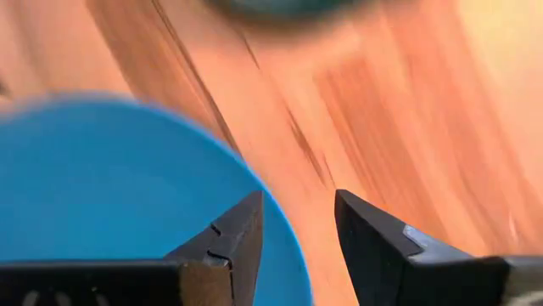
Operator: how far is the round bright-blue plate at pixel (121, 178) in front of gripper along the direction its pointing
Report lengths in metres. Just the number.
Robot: 0.054
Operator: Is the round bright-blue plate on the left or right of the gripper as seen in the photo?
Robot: left
